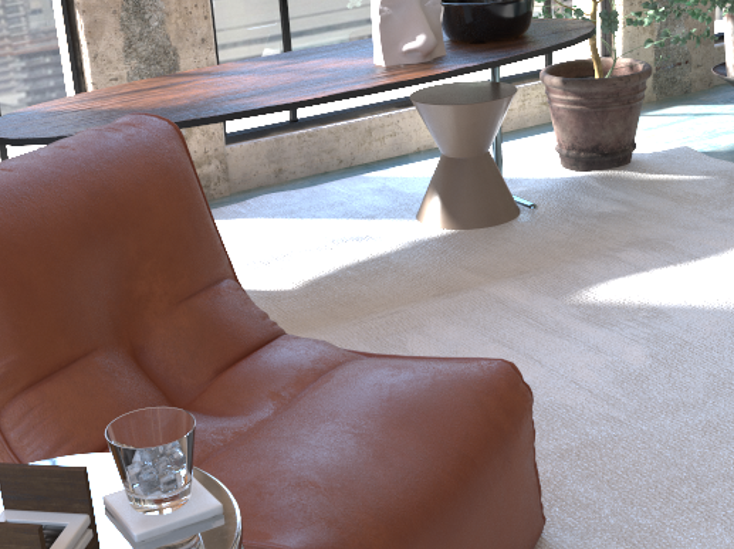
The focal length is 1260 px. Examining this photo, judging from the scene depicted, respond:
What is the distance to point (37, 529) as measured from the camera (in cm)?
109

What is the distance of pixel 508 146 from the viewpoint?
485 cm

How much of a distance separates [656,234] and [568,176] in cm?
69

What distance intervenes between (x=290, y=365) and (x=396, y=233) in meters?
1.82

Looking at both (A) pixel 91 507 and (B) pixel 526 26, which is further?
(B) pixel 526 26

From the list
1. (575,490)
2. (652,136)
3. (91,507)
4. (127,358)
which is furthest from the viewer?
(652,136)

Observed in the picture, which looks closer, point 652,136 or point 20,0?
point 20,0

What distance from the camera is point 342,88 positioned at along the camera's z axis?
3507 mm

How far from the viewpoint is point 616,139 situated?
4.40 m

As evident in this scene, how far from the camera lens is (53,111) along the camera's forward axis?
354cm

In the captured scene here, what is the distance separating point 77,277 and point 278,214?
2.22m

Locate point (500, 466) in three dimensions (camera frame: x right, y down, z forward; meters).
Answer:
(0.21, 0.31, 2.04)

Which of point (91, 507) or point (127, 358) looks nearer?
point (91, 507)

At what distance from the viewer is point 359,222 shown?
411 cm

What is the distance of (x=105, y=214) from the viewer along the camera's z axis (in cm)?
210

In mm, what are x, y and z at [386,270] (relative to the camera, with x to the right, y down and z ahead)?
(55, -12, 3643)

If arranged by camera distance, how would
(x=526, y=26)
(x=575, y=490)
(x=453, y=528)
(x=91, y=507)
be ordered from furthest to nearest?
(x=526, y=26), (x=575, y=490), (x=453, y=528), (x=91, y=507)

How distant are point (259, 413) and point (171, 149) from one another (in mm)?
539

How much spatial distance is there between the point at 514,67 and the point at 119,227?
10.6 feet

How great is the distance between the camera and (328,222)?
13.5 ft

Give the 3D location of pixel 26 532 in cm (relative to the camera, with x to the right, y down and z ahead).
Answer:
(-30, 23, 109)

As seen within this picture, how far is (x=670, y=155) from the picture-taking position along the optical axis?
4540 mm

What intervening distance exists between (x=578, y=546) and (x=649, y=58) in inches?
136
